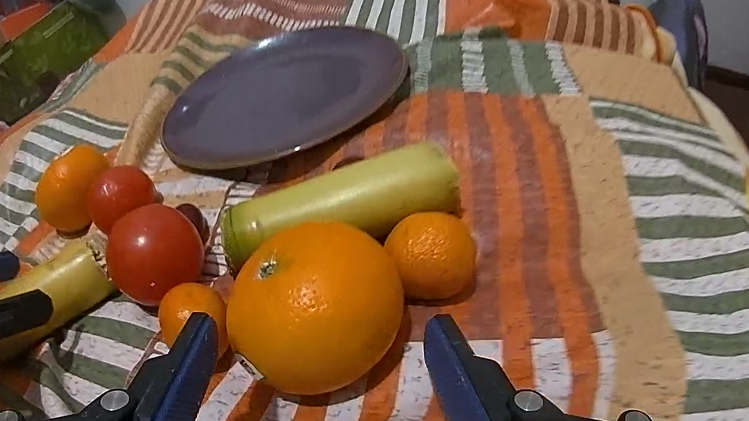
Question: Which one, the medium orange at pixel column 430, row 254 or the big orange at pixel column 314, row 307, is not the rightmost of the two?
A: the medium orange
B: the big orange
Answer: B

Question: If this photo were flipped vertically, top to bottom, would the medium orange at pixel column 430, row 254 be on the right or left side of the big orange at pixel column 314, row 307?
A: left
B: right
Answer: B

